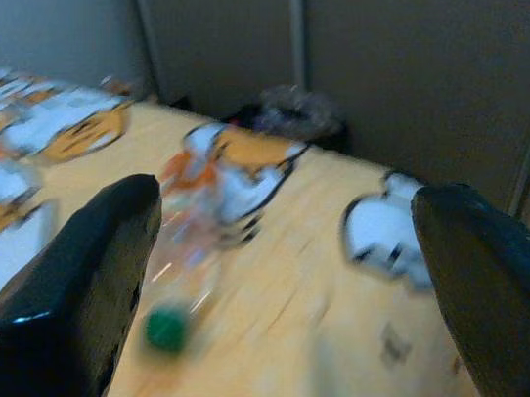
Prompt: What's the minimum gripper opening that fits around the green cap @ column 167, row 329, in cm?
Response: About 2.5 cm.

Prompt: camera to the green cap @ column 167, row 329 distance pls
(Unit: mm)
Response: I'd say 229 mm.

